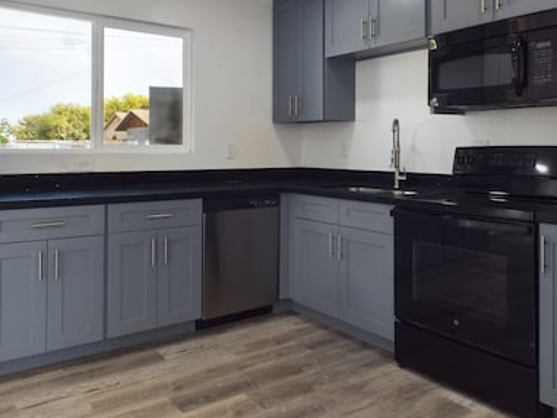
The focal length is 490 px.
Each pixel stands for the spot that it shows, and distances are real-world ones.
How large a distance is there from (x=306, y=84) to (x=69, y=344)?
96.6 inches

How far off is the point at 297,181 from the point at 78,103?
73.8 inches

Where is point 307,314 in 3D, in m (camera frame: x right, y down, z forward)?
(0.21, 0.77, 3.70)

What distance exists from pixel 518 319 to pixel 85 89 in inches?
116

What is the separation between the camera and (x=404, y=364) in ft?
9.36

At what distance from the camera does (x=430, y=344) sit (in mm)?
2681

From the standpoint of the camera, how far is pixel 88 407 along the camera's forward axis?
2.40m

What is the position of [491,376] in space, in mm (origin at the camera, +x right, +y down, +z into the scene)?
(994, 773, 2393)

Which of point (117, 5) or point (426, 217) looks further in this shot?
point (117, 5)

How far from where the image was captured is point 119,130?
353 centimetres

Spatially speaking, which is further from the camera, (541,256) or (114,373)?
(114,373)

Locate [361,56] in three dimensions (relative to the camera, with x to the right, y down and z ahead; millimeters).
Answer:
(632, -1162, 3667)

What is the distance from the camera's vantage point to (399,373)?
9.18 feet

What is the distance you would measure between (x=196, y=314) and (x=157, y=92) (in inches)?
65.6

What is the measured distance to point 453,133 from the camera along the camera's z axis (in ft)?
10.4

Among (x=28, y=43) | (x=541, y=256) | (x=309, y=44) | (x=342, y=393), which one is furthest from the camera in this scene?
(x=309, y=44)

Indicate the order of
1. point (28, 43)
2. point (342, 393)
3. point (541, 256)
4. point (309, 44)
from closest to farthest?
point (541, 256) → point (342, 393) → point (28, 43) → point (309, 44)

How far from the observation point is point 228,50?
3.94m

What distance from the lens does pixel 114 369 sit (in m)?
2.82

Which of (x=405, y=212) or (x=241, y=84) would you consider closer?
(x=405, y=212)

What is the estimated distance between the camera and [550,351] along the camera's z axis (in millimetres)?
2186

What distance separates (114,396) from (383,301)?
1539mm

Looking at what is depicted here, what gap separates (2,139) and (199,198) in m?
1.30
